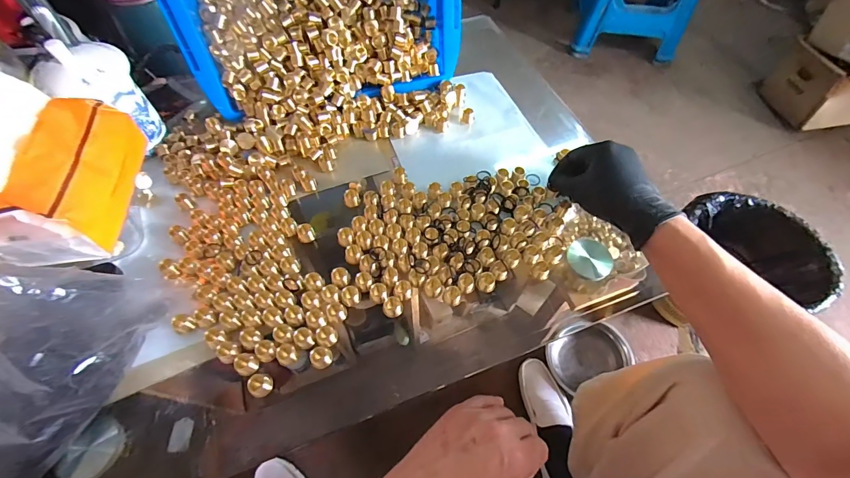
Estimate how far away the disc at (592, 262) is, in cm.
44.5
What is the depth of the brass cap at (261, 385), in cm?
35.7
